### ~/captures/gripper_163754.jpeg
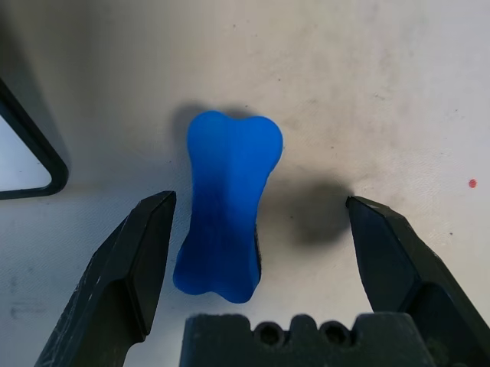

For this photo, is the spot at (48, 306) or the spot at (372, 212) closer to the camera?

The spot at (372, 212).

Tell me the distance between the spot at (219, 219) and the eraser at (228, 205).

0.3 inches.

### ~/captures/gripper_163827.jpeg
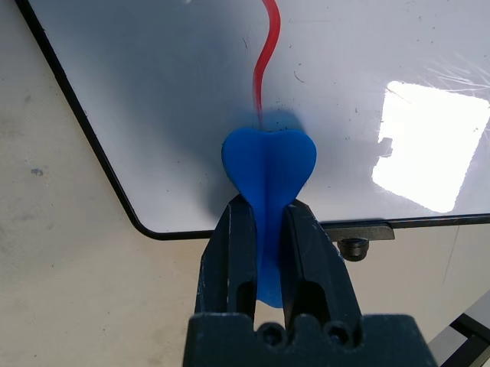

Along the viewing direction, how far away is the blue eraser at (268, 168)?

4.3 inches.

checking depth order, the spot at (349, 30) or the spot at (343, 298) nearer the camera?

The spot at (343, 298).

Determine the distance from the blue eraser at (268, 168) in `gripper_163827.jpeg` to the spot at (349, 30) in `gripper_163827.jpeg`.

2.3 inches.

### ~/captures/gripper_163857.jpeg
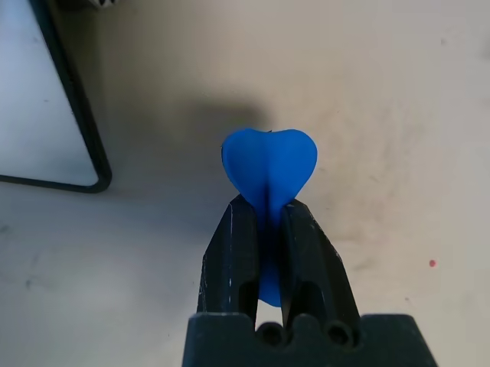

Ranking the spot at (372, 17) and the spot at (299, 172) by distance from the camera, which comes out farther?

The spot at (372, 17).

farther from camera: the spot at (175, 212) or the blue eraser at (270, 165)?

The spot at (175, 212).

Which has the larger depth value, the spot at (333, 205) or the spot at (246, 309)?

The spot at (333, 205).

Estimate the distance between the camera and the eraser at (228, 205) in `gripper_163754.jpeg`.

5.0 inches.

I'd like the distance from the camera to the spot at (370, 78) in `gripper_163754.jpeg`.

5.3 inches.

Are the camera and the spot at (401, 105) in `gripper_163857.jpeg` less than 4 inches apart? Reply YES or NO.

NO.

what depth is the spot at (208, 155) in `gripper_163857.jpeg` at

6.2 inches.

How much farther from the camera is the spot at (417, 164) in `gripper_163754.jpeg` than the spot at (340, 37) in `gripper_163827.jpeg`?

1.2 inches.

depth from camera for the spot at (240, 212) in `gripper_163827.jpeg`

4.0 inches.

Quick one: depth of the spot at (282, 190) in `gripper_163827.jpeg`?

4.3 inches.

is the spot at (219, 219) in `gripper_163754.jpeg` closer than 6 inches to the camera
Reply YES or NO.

YES.

